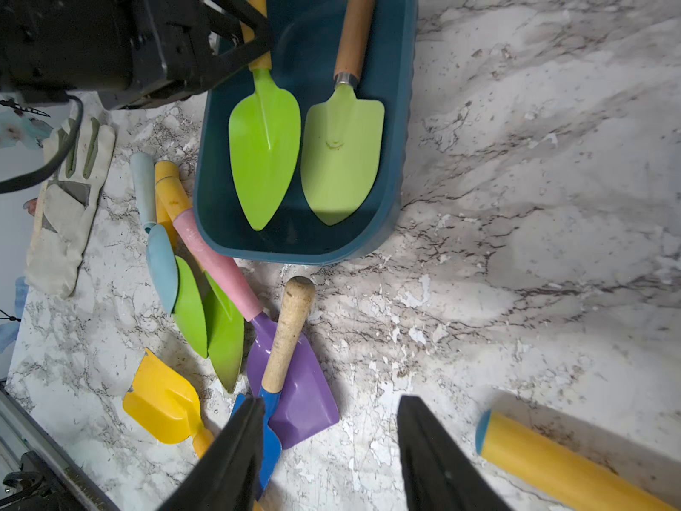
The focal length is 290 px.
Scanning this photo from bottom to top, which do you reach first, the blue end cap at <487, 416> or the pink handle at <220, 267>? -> The blue end cap.
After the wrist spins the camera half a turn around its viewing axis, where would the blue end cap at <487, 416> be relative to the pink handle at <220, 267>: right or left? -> Left.
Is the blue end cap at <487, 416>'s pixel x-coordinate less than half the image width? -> No.
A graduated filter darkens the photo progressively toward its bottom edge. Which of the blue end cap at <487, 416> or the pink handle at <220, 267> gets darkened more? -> The blue end cap.
